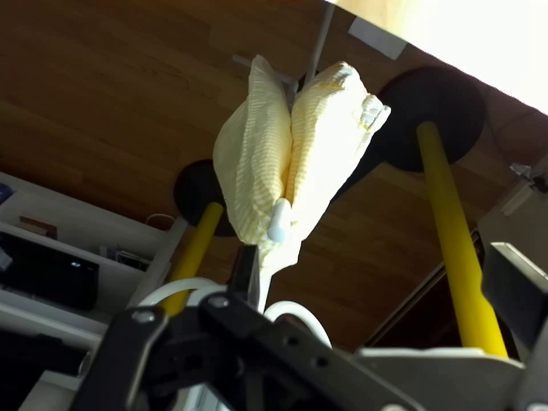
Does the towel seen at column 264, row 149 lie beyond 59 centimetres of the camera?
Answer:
no
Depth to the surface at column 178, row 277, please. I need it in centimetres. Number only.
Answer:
134.5
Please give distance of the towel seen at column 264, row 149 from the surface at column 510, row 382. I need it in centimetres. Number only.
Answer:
39.5
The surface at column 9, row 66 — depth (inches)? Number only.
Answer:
57.2
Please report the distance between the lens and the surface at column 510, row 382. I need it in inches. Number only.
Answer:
3.3
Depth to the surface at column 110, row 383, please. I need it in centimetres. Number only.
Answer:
8.7
